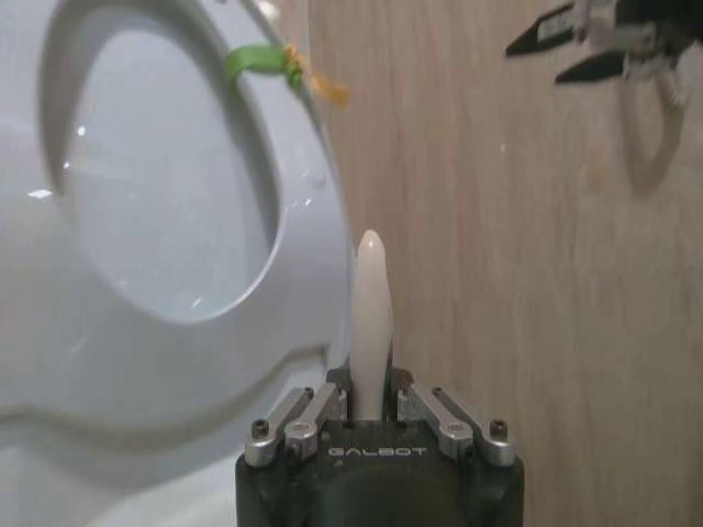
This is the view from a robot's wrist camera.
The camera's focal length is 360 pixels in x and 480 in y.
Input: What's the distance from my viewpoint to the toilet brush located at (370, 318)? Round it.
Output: About 18cm
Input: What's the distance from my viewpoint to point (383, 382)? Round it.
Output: About 18cm
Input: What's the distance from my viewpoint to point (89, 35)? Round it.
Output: About 36cm
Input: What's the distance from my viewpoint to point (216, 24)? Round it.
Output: About 42cm
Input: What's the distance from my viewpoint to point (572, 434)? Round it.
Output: About 54cm
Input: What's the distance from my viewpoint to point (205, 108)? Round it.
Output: About 43cm
